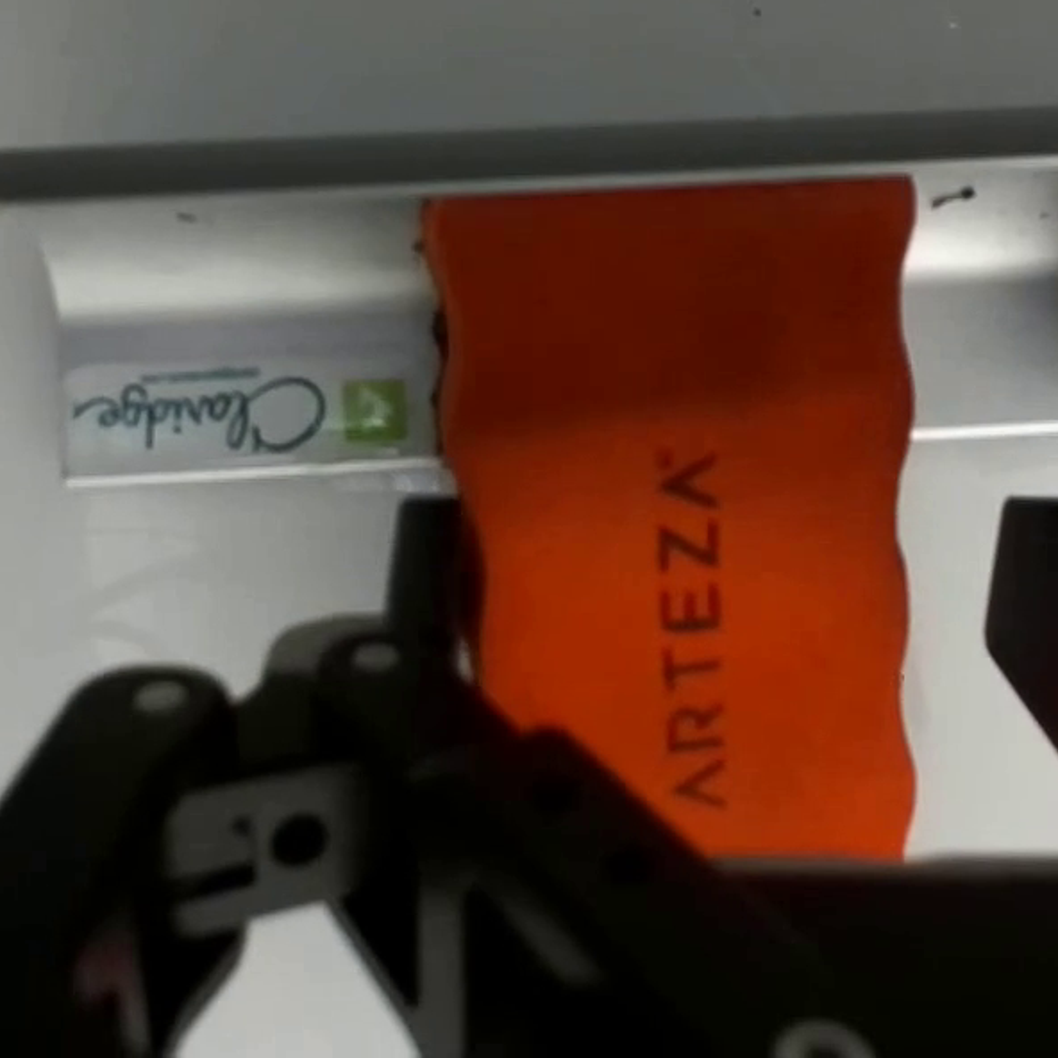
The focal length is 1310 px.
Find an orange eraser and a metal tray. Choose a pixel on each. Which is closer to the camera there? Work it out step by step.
Orange eraser: at (701, 344), depth ≈ 15.0 cm
Metal tray: at (1014, 360), depth ≈ 19.8 cm
Compare the depths: 15.0 < 19.8
Answer: orange eraser
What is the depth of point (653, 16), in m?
0.209
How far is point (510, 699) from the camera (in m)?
0.157
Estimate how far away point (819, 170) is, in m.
0.142
